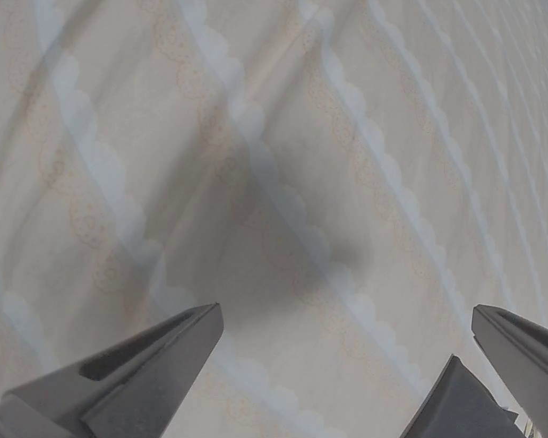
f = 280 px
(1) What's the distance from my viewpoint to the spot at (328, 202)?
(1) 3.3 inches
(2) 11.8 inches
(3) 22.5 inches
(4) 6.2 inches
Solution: 4
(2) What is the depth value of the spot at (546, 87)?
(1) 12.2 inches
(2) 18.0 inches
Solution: 1
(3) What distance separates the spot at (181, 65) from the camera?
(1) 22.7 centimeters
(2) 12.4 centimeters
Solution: 2
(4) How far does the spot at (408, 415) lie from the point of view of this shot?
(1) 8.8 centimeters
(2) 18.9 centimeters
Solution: 2
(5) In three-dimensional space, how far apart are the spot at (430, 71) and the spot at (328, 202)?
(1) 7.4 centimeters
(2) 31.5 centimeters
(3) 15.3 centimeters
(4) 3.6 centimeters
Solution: 3
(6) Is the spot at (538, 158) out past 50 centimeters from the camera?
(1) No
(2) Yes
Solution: 1
